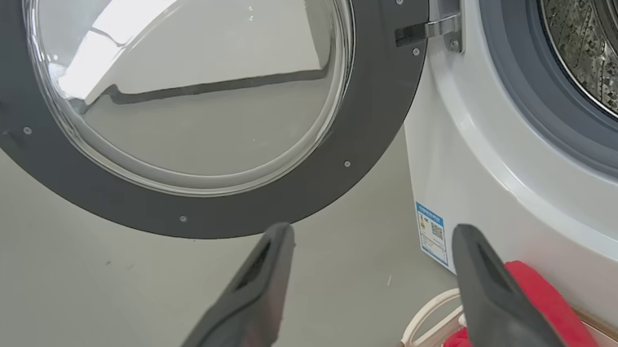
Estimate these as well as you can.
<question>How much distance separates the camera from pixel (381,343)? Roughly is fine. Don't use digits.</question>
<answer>Sixty centimetres</answer>
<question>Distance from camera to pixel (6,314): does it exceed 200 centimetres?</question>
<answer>No</answer>
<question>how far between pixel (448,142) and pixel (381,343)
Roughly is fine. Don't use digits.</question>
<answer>Thirty-three centimetres</answer>
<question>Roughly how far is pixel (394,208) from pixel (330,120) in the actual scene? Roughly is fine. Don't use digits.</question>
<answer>Forty-eight centimetres</answer>
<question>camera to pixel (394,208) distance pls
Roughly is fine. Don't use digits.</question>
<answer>Eighty-nine centimetres</answer>
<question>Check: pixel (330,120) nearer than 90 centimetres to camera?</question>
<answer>Yes</answer>
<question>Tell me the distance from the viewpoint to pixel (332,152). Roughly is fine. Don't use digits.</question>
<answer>Forty-eight centimetres</answer>
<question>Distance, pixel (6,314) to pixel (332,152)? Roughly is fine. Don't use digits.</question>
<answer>Eighty-eight centimetres</answer>
